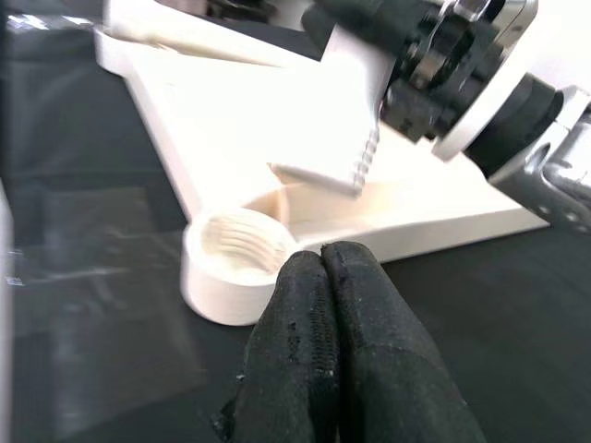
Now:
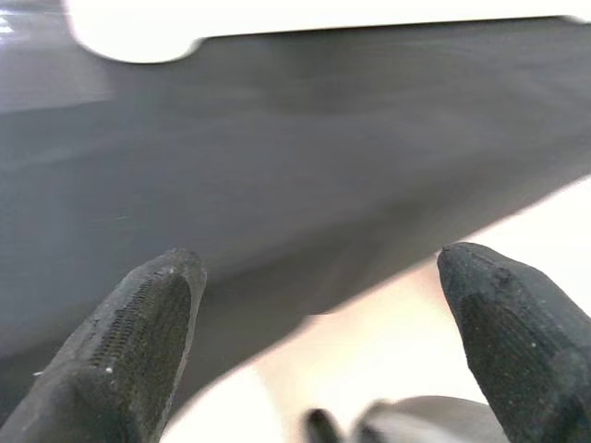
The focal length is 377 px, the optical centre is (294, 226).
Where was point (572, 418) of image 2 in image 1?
on the gripper
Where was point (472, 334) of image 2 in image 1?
on the gripper
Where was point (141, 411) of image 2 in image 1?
on the gripper
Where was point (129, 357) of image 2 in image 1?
on the gripper
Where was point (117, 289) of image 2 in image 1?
on the gripper
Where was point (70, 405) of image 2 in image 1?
on the gripper
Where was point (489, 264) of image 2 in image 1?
on the gripper
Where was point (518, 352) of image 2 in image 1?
on the gripper
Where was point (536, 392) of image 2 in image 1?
on the gripper
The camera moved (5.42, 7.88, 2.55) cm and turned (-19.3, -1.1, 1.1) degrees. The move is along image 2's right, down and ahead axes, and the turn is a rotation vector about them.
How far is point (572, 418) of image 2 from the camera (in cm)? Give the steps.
In image 1: it moves with the camera, so can't triangulate
Depth by eye ≈ 6.0 cm
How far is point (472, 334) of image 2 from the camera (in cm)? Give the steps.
In image 1: it moves with the camera, so can't triangulate
Depth by eye ≈ 8.4 cm
